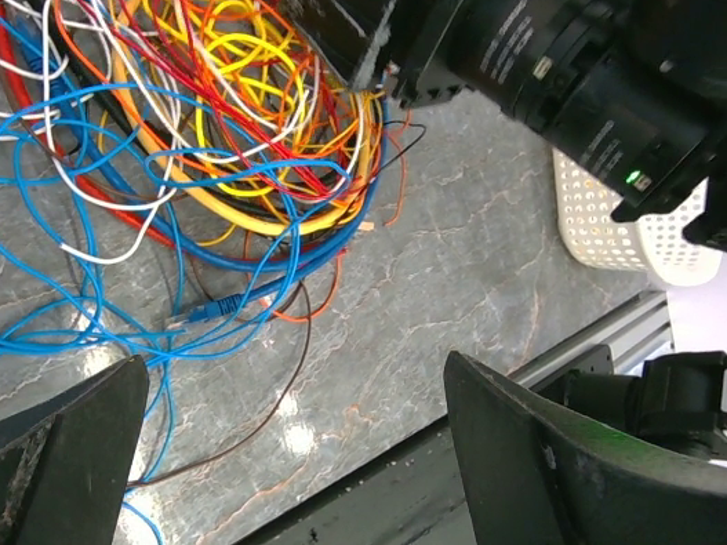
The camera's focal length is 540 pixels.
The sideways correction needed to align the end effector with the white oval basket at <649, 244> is 30.6 cm right.
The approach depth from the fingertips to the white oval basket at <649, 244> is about 25.4 cm.
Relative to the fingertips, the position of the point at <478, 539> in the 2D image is lower.
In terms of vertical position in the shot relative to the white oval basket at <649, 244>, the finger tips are further down.
